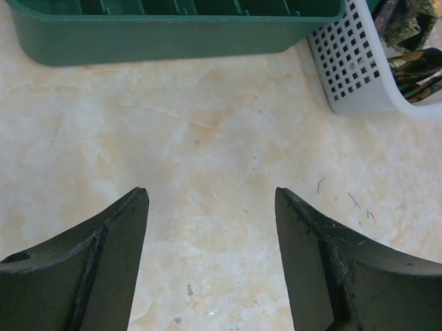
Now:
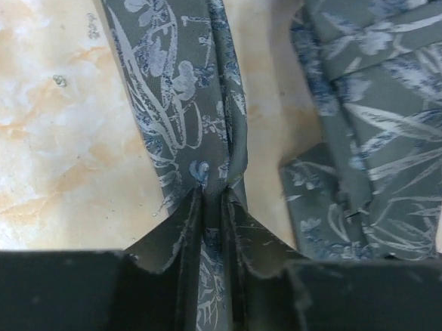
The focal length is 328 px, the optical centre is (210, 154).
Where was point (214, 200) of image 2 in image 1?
out of view
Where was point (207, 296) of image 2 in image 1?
out of view
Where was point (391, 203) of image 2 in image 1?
out of view
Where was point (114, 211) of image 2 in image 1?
out of view
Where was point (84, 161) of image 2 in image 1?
out of view
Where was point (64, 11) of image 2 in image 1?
[177, 285]
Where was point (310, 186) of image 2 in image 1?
out of view
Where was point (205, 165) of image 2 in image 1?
out of view
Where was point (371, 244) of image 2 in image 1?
out of view
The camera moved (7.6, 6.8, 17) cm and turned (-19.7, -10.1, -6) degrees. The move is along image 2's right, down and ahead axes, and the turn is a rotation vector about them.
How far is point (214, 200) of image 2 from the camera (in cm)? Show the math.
In image 1: out of view, so can't triangulate
Estimated depth ~ 13.8 cm
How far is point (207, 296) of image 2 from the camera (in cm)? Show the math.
In image 1: out of view, so can't triangulate
Estimated depth ~ 14.0 cm
